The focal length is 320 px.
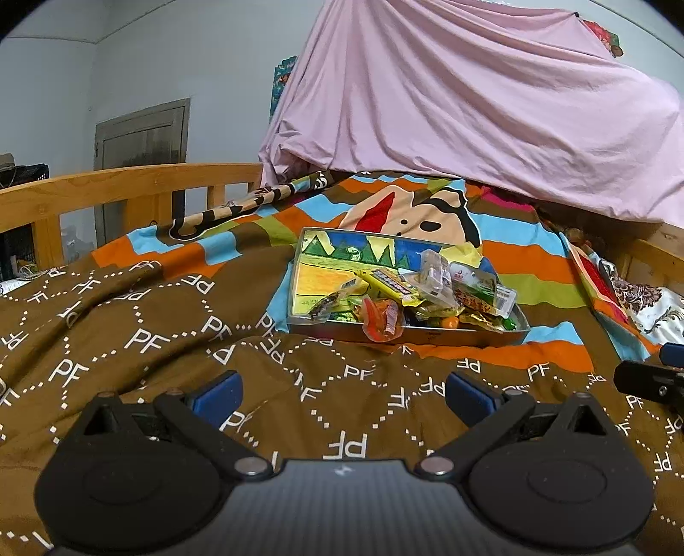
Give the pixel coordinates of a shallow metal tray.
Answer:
[299, 273]

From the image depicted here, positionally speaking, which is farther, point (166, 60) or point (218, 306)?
point (166, 60)

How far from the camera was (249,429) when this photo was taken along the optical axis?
20.6 centimetres

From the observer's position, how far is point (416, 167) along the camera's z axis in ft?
2.581

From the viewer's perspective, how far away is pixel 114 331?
0.220 meters

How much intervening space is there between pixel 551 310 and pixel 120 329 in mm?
615

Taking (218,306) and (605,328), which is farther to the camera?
(605,328)

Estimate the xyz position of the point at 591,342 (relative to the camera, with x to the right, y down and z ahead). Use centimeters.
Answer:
(38.6, 7.2, 38.0)

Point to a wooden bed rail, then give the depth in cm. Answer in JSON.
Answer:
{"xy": [128, 181], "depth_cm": 41.7}

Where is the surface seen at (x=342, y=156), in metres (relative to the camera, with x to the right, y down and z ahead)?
(-0.008, -0.436, 0.916)

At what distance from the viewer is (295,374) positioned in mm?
289

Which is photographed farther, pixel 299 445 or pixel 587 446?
pixel 299 445

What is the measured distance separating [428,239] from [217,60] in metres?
1.331

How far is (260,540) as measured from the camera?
0.126 ft

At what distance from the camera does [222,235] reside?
1.341 feet

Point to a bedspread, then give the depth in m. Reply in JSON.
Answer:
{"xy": [149, 333], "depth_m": 0.235}

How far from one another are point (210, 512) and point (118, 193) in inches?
21.38

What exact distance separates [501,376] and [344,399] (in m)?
0.205

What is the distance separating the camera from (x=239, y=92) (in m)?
1.120

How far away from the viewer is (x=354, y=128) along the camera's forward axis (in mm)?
903

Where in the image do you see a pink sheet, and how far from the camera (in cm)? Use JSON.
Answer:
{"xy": [470, 98], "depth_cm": 71.2}
